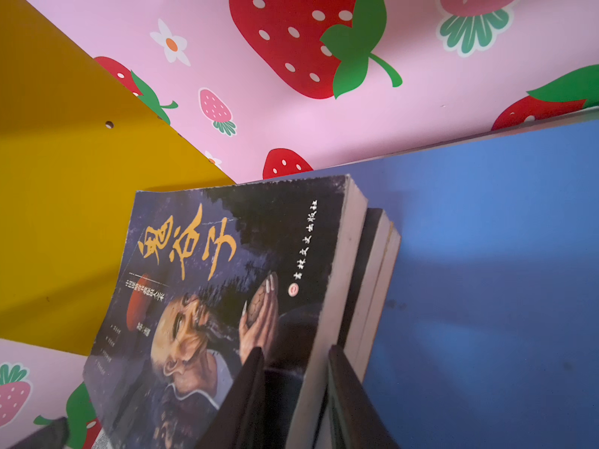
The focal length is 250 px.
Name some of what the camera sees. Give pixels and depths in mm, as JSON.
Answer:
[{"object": "portrait book", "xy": [214, 296], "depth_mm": 128}]

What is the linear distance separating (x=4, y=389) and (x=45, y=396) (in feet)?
0.21

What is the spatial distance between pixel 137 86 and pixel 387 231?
570 mm

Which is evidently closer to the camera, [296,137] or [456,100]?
[456,100]

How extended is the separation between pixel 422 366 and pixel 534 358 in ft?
0.12

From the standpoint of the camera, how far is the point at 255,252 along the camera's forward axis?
0.403 ft

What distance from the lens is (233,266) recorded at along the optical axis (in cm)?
12.8

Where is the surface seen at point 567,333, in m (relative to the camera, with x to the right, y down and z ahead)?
(0.088, 0.033, 0.084)

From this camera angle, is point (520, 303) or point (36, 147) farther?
point (36, 147)

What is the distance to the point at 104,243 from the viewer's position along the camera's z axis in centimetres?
21.5

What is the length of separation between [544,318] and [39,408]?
0.75m

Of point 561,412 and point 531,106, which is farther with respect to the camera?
point 531,106

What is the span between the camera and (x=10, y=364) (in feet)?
1.48

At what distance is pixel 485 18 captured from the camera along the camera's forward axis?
9.09 inches

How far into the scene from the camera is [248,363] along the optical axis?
0.275ft

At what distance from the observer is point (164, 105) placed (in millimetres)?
501

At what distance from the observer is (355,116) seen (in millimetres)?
369

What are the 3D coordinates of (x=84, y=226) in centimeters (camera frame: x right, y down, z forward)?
(-17.7, 0.1, 20.5)
